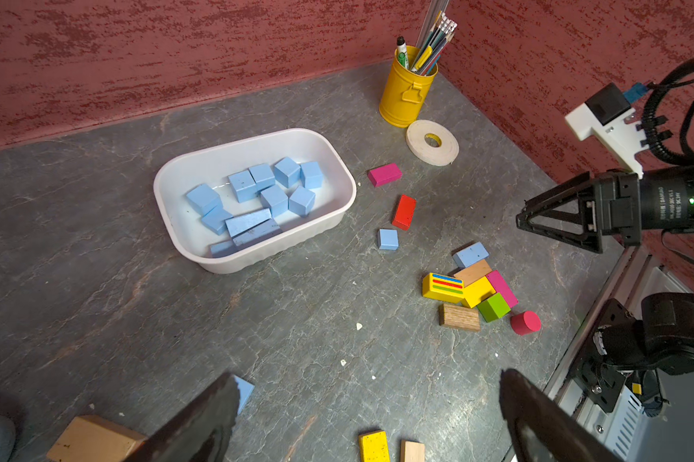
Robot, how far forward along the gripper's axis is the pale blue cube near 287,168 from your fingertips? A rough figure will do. 0.37 meters
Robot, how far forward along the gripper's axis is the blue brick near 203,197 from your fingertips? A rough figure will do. 0.29 meters
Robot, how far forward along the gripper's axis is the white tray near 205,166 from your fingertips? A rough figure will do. 0.32 meters
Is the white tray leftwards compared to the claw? yes
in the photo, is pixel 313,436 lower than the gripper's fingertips yes
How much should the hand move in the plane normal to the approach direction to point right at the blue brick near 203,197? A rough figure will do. left by 0.23 meters / down by 0.04 meters
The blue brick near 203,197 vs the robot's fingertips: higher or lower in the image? higher
